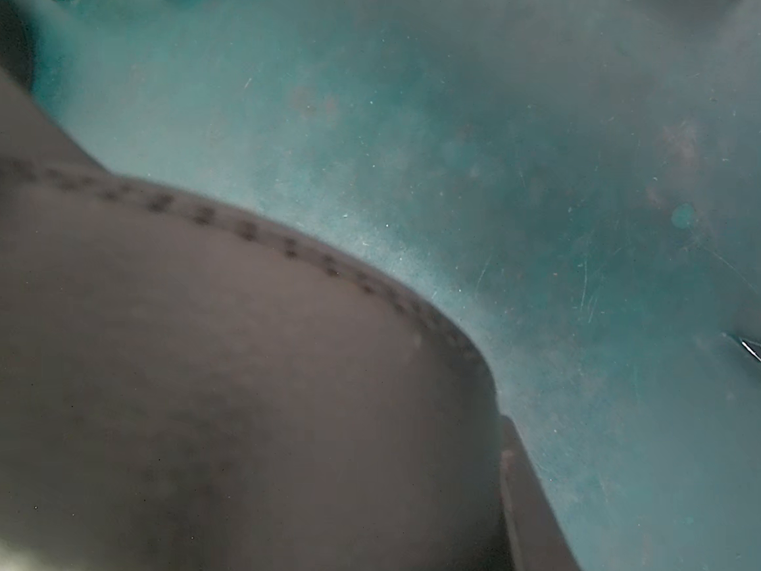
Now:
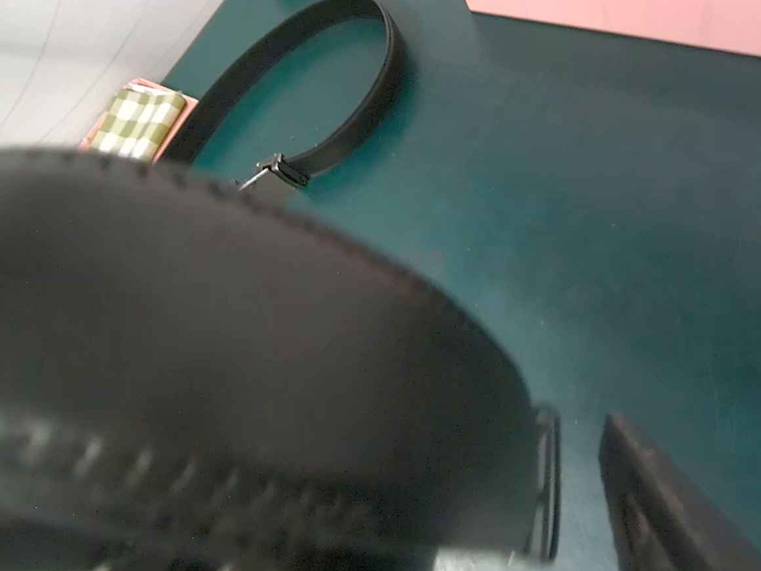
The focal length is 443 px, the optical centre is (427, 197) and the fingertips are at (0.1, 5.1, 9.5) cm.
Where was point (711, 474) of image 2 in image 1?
[567, 340]
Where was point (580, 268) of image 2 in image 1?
[488, 144]
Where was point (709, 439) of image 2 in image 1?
[572, 313]
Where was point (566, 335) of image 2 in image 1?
[463, 210]
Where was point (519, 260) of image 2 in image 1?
[426, 126]
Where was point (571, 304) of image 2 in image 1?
[472, 180]
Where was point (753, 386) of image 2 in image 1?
[617, 273]
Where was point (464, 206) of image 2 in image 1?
[370, 50]
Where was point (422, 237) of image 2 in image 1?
[316, 77]
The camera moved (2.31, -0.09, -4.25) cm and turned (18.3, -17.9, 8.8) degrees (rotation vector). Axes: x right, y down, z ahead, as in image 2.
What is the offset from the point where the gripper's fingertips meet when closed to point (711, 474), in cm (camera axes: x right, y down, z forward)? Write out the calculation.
Same point in image 1: (567, 340)
Lens distortion: small
With the camera's turn undone = (567, 340) rotated by (-18.3, 17.9, -8.8) degrees = (837, 526)
Shift in x = 837 − 711 = 126 px
Pixels from centre = 837 − 427 = 410 px
Depth = (focal length × move right − pixels from centre × move ahead) / shift = (443 × 2.31 − 410 × (-4.25)) / 126 = (1023.33 − (-1742.5)) / 126 = 2765.83 / 126 = 22.0 cm
Right of the camera ≈ 14.1 cm
Down from the camera ≈ 12.9 cm
Offset = (right, down, depth) − fingertips = (14.1, 12.9, 22.0) − (0.1, 5.1, 9.5) = (14.0, 7.8, 12.5) cm
Is that point where the fingertips would close? no
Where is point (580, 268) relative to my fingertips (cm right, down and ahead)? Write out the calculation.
Same point in image 1: (488, 144)
Lens distortion: small
With the camera's turn undone = (488, 144) rotated by (-18.3, 17.9, -8.8) degrees = (644, 268)
Shift in x = 644 − 580 = 64 px
Pixels from centre = 644 − 427 = 217 px
Depth = (focal length × move right − pixels from centre × move ahead) / shift = (443 × 2.31 − 217 × (-4.25)) / 64 = (1023.33 − (-922.25)) / 64 = 1945.58 / 64 = 30.4 cm
Right of the camera ≈ 10.4 cm
Down from the camera ≈ 4.5 cm
Offset = (right, down, depth) − fingertips = (10.4, 4.5, 30.4) − (0.1, 5.1, 9.5) = (10.3, -0.6, 20.9) cm
Is that point where the fingertips would close? no
